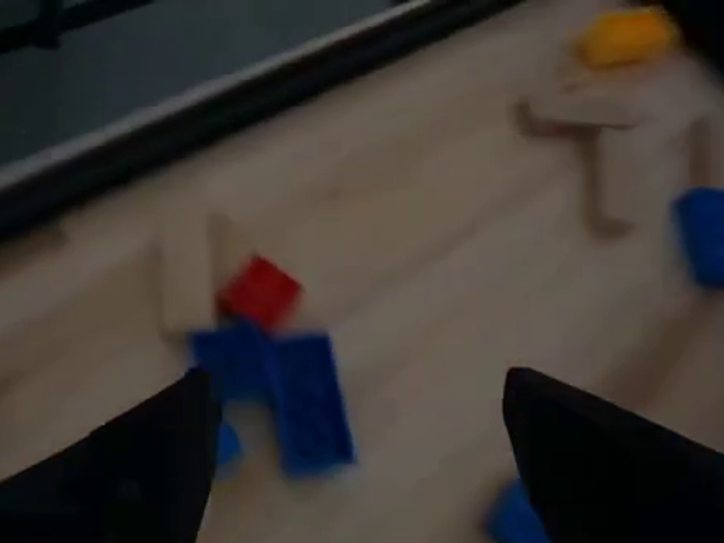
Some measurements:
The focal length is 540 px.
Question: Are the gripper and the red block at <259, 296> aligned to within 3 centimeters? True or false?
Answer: false

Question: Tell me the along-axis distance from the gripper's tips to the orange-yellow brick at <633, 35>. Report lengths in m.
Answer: 0.350 meters

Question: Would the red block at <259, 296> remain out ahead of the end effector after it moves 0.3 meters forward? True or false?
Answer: false

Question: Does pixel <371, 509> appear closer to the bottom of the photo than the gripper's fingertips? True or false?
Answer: true

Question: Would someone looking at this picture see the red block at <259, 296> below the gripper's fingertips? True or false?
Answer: false

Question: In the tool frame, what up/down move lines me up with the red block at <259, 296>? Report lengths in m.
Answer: down 0.033 meters

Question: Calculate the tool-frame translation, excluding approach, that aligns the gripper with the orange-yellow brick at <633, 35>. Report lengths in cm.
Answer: right 22.4 centimeters, up 10.9 centimeters

